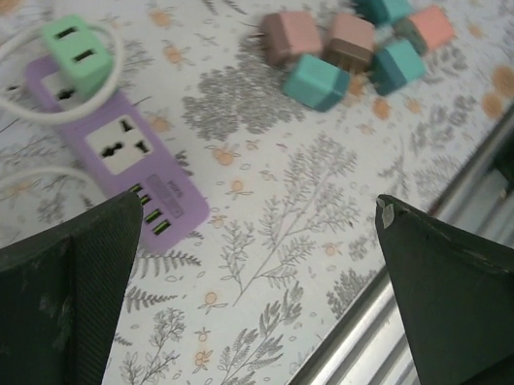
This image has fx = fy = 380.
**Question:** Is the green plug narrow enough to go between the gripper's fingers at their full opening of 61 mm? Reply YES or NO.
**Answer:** YES

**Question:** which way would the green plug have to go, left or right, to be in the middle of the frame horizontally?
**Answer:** right

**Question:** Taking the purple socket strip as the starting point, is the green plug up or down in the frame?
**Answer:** up

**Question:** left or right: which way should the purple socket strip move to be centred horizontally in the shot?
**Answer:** right

